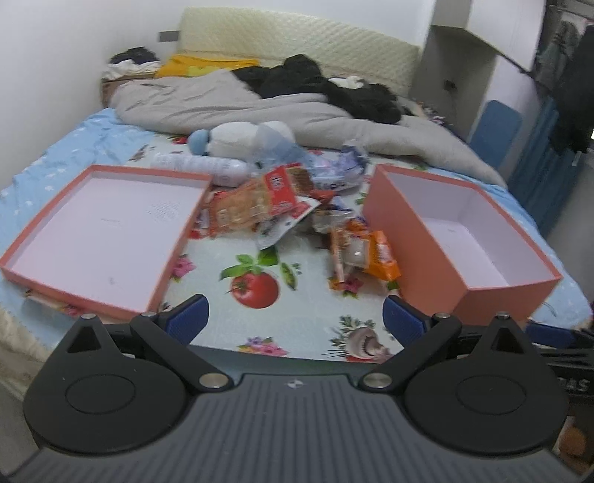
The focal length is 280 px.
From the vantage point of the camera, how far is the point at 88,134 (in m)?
0.707

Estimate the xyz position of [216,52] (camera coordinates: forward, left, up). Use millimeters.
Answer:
(1668, 590, 1333)

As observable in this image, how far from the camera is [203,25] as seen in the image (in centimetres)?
153.2

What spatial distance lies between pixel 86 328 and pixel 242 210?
41.6 centimetres

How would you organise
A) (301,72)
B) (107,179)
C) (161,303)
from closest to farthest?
(161,303) < (107,179) < (301,72)

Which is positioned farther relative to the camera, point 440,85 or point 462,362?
point 440,85

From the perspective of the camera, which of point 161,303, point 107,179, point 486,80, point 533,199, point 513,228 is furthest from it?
point 533,199

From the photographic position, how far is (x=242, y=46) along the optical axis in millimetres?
1664

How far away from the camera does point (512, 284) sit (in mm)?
467

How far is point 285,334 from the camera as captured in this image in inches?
13.35

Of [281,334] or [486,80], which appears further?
[486,80]

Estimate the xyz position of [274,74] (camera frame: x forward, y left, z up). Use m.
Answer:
(1.084, 0.097, 0.703)

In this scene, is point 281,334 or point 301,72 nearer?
point 281,334

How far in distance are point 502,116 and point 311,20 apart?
1.543m

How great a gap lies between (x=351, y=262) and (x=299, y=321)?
0.115 metres

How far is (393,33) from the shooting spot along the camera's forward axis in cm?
169.4

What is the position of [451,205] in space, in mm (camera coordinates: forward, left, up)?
(625, -391, 72)

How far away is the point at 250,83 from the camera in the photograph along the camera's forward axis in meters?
1.124

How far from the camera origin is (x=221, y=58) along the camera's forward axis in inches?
65.13

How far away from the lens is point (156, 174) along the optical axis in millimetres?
541

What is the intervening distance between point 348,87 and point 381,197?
1.301m

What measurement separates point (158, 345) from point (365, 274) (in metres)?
0.411

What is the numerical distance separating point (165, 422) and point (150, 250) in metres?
0.416
